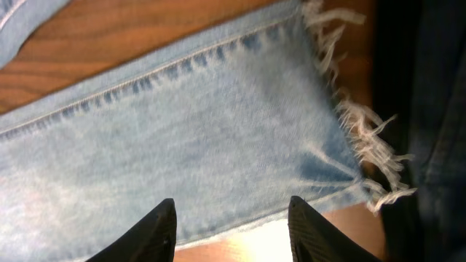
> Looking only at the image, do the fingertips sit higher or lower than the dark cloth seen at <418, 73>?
lower
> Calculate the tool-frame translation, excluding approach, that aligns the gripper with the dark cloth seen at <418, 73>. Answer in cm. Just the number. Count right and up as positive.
[8.5, 5.1]
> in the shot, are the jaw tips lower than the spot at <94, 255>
no
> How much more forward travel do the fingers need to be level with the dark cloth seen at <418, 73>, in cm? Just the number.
3.6
